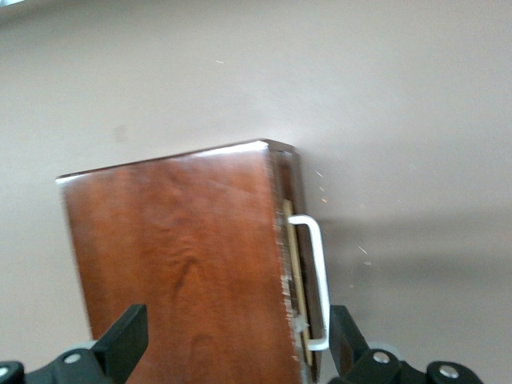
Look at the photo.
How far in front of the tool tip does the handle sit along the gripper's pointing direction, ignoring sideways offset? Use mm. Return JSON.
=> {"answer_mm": 200}
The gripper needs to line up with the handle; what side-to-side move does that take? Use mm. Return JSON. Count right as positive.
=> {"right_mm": 81}
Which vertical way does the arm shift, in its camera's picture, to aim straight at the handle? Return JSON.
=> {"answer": "down"}
